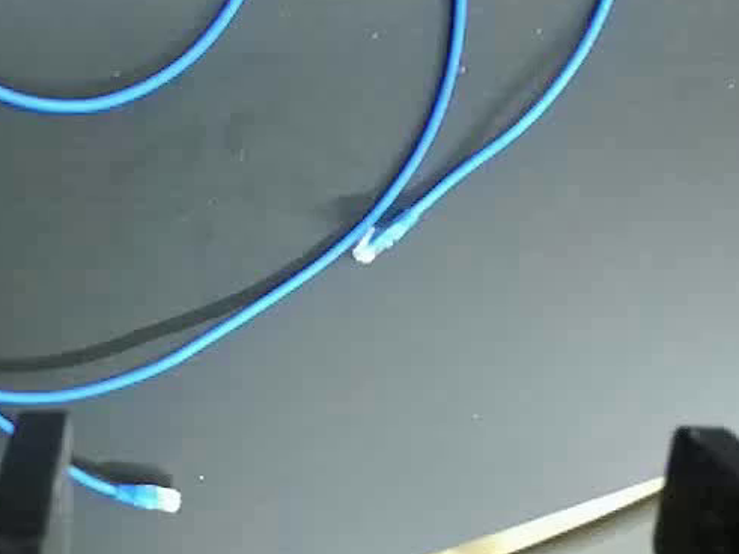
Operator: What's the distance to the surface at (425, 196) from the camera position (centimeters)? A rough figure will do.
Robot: 65 centimeters.
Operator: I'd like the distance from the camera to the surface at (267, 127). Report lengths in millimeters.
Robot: 589 millimeters.
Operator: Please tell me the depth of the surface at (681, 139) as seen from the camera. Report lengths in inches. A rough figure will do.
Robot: 28 inches.
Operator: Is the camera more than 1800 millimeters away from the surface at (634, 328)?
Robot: No.
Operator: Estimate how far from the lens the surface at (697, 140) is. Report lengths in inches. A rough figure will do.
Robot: 28 inches.
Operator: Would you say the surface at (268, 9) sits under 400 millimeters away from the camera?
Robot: No.
